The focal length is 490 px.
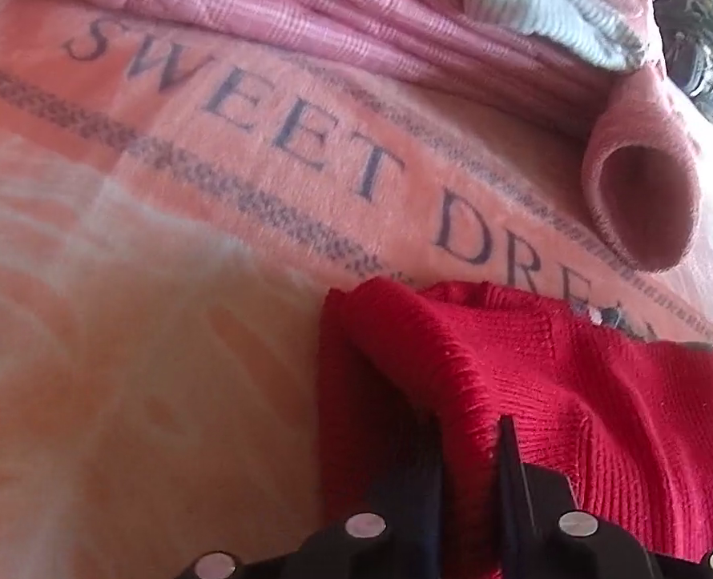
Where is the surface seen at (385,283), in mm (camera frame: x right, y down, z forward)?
(9, -2, 157)

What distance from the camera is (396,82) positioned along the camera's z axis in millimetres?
283

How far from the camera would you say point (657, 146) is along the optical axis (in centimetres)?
23.4

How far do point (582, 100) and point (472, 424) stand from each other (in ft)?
0.987

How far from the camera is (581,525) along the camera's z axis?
2.70 inches

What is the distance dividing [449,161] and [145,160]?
0.162 m

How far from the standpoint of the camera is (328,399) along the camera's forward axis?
156 mm

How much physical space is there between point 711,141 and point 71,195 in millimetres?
1042

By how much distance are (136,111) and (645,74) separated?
0.316 m

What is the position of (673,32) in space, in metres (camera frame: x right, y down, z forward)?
(0.719, -0.639, 0.877)

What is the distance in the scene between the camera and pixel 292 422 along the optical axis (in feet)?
0.494

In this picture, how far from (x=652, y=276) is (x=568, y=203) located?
90 mm

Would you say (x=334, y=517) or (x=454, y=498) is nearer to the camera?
(x=454, y=498)

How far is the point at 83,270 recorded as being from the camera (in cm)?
14.4

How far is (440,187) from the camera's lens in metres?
0.245

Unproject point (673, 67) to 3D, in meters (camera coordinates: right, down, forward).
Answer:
(0.698, -0.531, 0.873)

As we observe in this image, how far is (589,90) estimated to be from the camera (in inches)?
11.96

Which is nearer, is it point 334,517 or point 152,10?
point 334,517

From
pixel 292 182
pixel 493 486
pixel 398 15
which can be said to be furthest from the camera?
pixel 398 15

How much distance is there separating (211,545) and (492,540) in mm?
78

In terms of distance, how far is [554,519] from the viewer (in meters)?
0.074

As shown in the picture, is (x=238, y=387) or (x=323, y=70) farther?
(x=323, y=70)

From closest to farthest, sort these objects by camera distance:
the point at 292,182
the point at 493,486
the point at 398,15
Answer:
the point at 493,486 → the point at 292,182 → the point at 398,15
